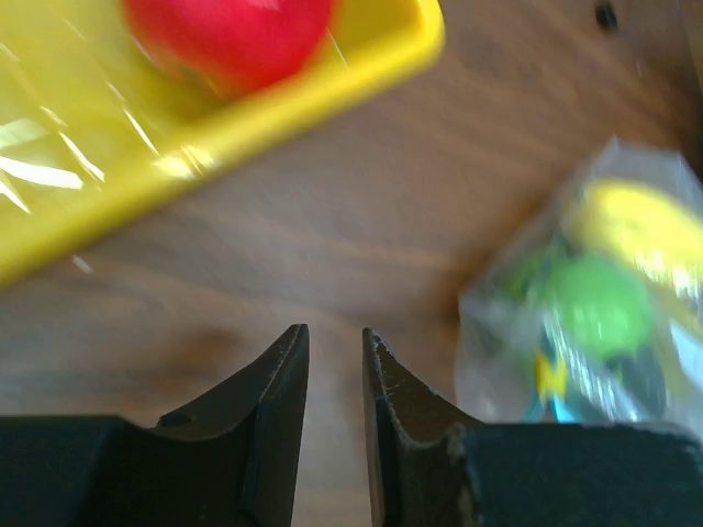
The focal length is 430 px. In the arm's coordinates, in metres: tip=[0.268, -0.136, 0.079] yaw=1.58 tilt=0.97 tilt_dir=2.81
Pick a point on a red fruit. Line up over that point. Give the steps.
Red fruit: pixel (243, 44)
Going straight down, the gripper lands at: (278, 323)
Gap right in the image ≈ -0.033 m
Gap up in the image ≈ 0.098 m
Image right, in the arm's axes = (cos(yaw), sin(yaw)) = (cos(1.58), sin(1.58)) = (-0.009, 1.000)
Image up, in the arm's axes = (-sin(yaw), cos(yaw)) = (-1.000, -0.009)
Move = gap right × image right + gap up × image up = -0.033 × (-0.009, 1.000) + 0.098 × (-1.000, -0.009) = (-0.098, -0.034) m
Goal = tip + move = (0.268, -0.136) + (-0.098, -0.034) = (0.170, -0.170) m
Length of the move = √((-0.098)² + (-0.034)²) = 0.104 m
Lined up before moving (within 0.02 m)? 0.104 ≥ 0.02, so no
